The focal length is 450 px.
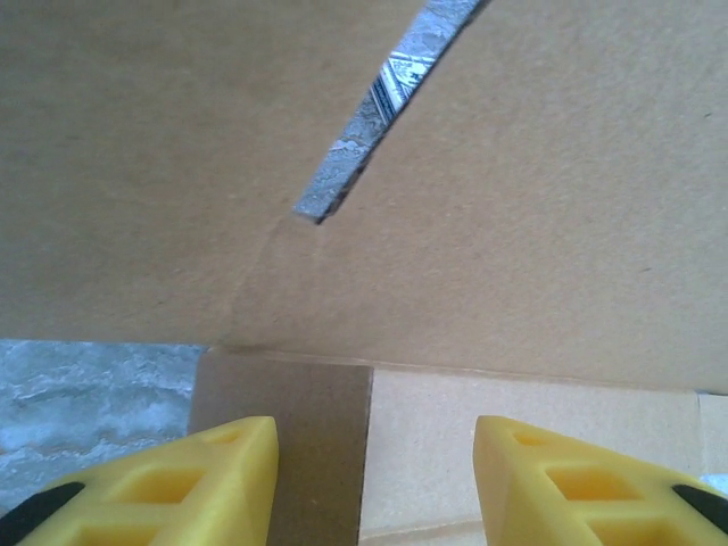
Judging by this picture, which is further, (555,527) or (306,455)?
(306,455)

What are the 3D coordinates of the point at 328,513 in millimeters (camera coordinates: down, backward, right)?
(48, -89, -8)

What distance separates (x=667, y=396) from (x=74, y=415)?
0.282 metres

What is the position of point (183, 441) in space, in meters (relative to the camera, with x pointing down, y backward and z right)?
(0.029, -0.077, -0.032)

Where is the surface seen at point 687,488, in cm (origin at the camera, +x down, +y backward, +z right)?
(3.0, -6.2, 4.5)

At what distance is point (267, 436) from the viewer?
0.085 meters

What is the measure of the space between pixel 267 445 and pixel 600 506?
5.7 cm

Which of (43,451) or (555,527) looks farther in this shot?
(43,451)

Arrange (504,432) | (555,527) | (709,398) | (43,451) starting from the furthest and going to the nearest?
1. (709,398)
2. (43,451)
3. (504,432)
4. (555,527)

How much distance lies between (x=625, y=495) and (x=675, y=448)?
0.223 metres

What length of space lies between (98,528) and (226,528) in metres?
0.017

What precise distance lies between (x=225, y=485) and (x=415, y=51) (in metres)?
0.367

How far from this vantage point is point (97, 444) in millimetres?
154

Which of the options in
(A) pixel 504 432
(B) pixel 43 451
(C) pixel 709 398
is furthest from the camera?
(C) pixel 709 398

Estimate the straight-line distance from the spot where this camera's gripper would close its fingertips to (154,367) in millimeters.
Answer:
117

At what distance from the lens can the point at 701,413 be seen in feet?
0.838

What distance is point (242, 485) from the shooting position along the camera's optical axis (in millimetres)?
71

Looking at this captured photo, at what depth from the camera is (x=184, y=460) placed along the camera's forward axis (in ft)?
0.233

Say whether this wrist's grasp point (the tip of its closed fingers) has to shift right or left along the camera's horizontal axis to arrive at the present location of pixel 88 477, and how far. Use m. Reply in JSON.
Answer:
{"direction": "left", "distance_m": 0.043}

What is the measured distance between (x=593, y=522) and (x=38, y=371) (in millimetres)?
179

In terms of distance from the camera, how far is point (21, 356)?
6.25 inches

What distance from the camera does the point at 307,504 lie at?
0.090 m

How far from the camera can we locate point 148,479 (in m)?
0.070

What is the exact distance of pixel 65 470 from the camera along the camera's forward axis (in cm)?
14.8

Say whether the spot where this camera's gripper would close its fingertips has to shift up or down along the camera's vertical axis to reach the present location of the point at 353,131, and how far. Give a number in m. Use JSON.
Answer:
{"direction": "up", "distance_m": 0.125}

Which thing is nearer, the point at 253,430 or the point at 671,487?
the point at 671,487

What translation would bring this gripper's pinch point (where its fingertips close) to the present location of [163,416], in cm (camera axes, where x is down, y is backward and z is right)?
(1.9, -7.3, -7.9)
